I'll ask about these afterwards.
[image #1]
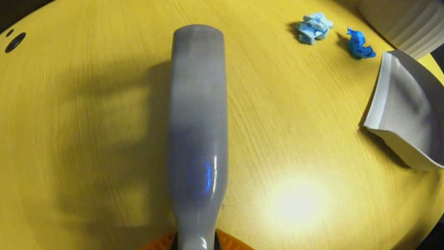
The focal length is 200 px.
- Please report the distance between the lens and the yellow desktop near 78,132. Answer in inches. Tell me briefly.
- It's 5.7 inches away.
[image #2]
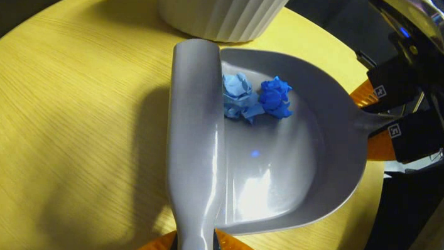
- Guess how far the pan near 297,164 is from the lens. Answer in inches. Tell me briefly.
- 8.5 inches or so.
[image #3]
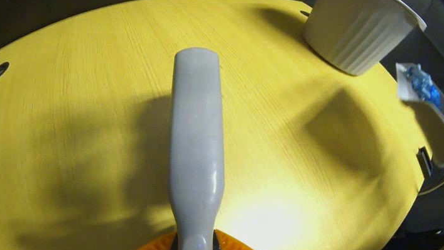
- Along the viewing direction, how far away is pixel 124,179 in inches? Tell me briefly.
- I'd estimate 6.4 inches.
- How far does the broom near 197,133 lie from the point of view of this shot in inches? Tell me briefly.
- Close to 4.2 inches.
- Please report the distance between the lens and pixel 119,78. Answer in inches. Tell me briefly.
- Its depth is about 8.6 inches.
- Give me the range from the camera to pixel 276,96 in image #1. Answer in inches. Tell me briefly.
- I'd estimate 7.1 inches.
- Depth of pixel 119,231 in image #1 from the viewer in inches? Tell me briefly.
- Estimated at 4.8 inches.
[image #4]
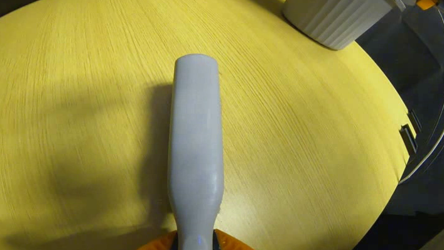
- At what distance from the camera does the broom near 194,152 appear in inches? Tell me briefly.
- The broom near 194,152 sits about 4.6 inches away.
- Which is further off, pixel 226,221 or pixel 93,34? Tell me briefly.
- My answer is pixel 93,34.
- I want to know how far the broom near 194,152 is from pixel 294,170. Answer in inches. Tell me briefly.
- The distance is about 5.5 inches.
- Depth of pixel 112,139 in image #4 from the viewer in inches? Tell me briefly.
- Somewhere near 6.4 inches.
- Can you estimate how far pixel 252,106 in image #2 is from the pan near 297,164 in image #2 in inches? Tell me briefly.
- Around 3.6 inches, point to point.
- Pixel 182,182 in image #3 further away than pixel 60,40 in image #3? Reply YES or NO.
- NO
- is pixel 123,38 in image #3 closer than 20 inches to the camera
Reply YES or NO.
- YES
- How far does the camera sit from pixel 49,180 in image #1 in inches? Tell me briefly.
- Its depth is about 4.9 inches.
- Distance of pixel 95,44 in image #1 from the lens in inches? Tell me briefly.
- That's 7.1 inches.
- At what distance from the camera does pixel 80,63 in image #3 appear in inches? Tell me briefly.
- About 8.6 inches from the camera.
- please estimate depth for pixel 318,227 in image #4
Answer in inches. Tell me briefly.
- That's 7.5 inches.
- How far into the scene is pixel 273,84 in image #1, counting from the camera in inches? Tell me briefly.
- I'd say 7.3 inches.
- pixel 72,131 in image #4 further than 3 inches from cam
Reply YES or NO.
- YES
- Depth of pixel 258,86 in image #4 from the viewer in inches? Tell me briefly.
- Looks like 9.6 inches.
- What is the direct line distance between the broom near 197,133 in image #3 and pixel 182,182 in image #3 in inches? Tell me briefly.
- Close to 1.2 inches.
